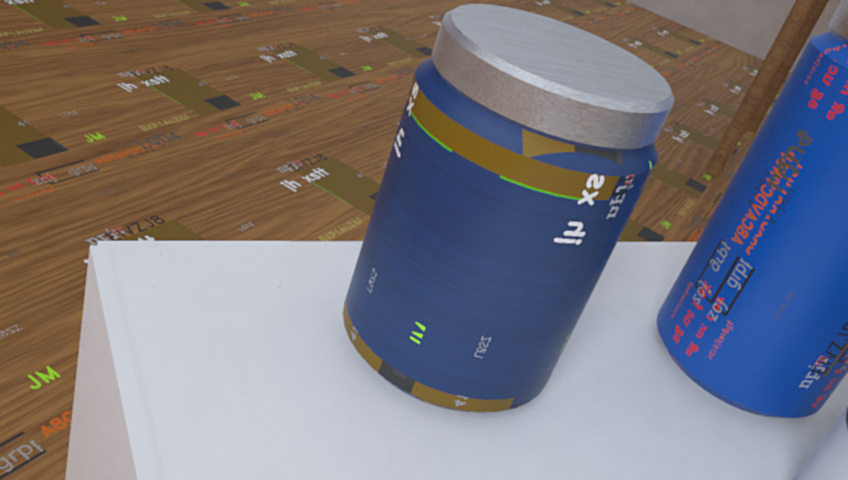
Quick one: depth of the jar located at (500,205)?
Answer: 22.6 cm from the camera.
Less than 10 cm between the lens and the surface at (411,333)? Yes or no?
Answer: no
what depth is the surface at (341,45) at
Answer: 147.3 cm.
